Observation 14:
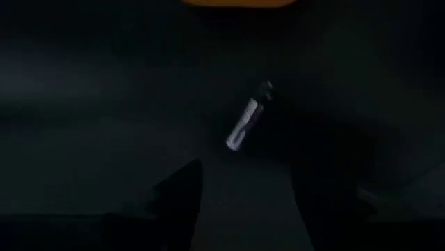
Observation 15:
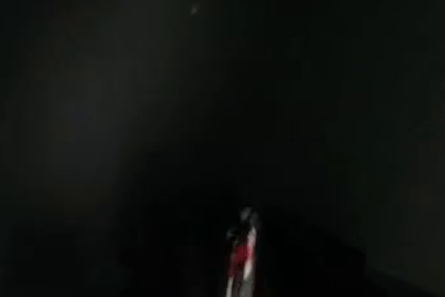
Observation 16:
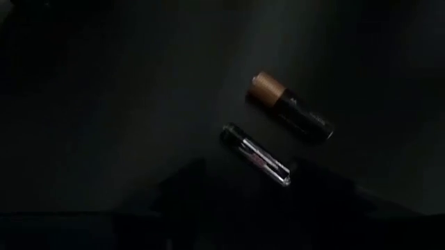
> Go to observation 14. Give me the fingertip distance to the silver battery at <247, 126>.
approx. 1.5in
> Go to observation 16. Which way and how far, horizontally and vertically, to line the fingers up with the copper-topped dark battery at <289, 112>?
0.9in right; 0.8in up
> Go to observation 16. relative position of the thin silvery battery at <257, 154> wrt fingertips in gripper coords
0.3in right; 0.0in up; 0.4in forward
